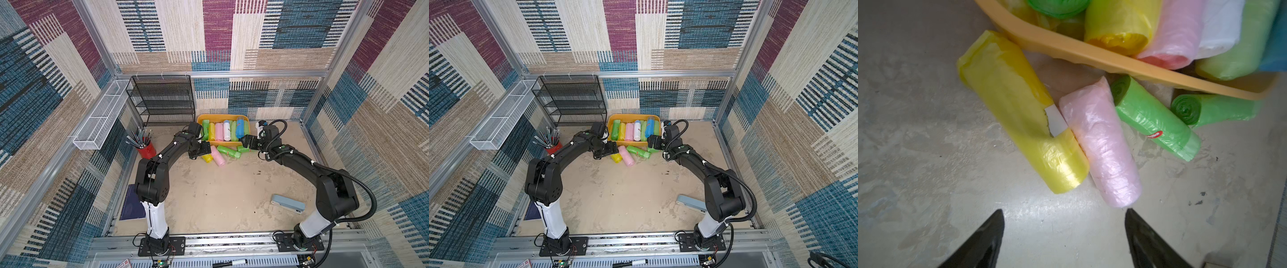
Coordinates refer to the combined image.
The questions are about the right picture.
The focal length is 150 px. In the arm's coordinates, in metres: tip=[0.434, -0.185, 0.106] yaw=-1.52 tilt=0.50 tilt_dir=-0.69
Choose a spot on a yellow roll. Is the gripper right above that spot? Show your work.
Yellow roll: pixel (1020, 116)
Going straight down, the gripper lands at: (1048, 183)
Gap right in the image ≈ -0.023 m
Gap up in the image ≈ 0.058 m
Image right, in the arm's axes = (cos(yaw), sin(yaw)) = (cos(-1.52), sin(-1.52)) = (0.051, -0.999)
Image up, in the arm's axes = (-sin(yaw), cos(yaw)) = (0.999, 0.051)
Move = gap right × image right + gap up × image up = -0.023 × (0.051, -0.999) + 0.058 × (0.999, 0.051) = (0.057, 0.026) m
Target = tip + move = (0.434, -0.185) + (0.057, 0.026) = (0.491, -0.159) m
Distance to move = √(0.057² + 0.026²) = 0.063 m
Lined up (within 0.02 m)? 0.063 ≥ 0.02, so no
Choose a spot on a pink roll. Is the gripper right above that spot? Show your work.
Pink roll: pixel (1101, 144)
Going straight down, the gripper lands at: (1048, 183)
Gap right in the image ≈ 0.050 m
Gap up in the image ≈ 0.032 m
Image right, in the arm's axes = (cos(yaw), sin(yaw)) = (cos(-1.52), sin(-1.52)) = (0.051, -0.999)
Image up, in the arm's axes = (-sin(yaw), cos(yaw)) = (0.999, 0.051)
Move = gap right × image right + gap up × image up = 0.050 × (0.051, -0.999) + 0.032 × (0.999, 0.051) = (0.035, -0.048) m
Target = tip + move = (0.434, -0.185) + (0.035, -0.048) = (0.469, -0.233) m
Distance to move = √(0.035² + (-0.048)²) = 0.059 m
Lined up (within 0.02 m)? 0.059 ≥ 0.02, so no
